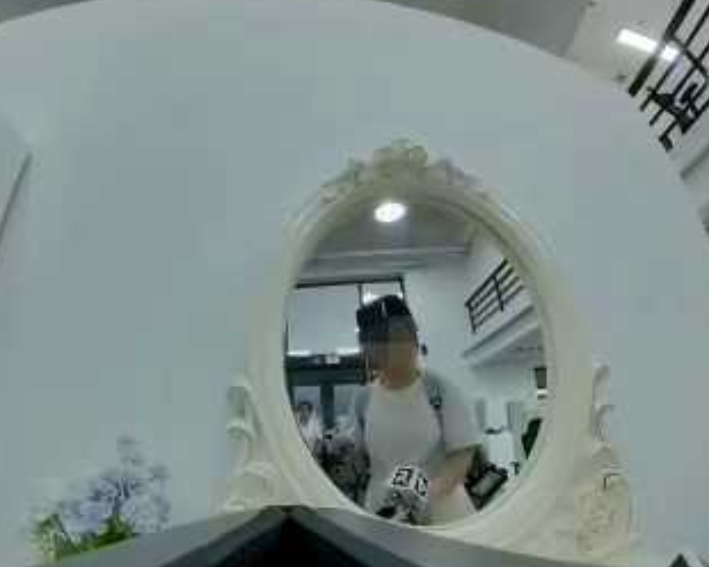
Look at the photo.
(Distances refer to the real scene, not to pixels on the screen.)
point 101,318 to point 69,268 straight line: 16.8 cm
lens-to-point 213,88 distance: 80.5 cm
point 69,268 camera depth: 58.4 cm
point 181,213 rearward offset from point 305,426: 13.6 cm
point 213,341 distance from lens: 53.9 cm
dist point 213,88 to point 181,213: 40.6 cm
lens-to-point 101,318 distance: 54.3 cm
